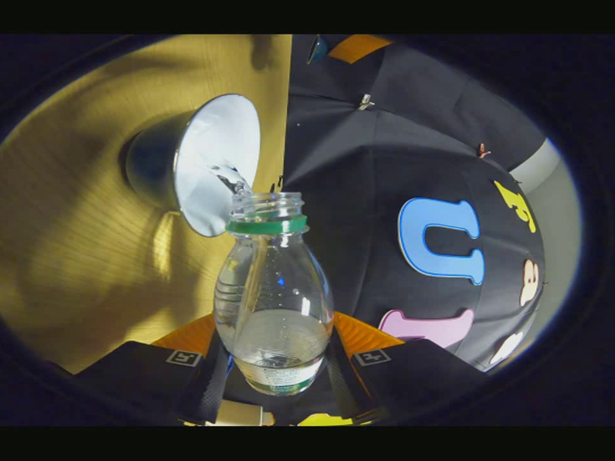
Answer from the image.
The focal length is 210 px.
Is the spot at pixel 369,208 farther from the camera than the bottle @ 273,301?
Yes.
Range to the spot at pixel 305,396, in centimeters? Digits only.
32.4
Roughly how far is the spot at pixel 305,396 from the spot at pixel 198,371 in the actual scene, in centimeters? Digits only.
43.8
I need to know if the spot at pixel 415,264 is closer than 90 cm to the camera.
Yes.
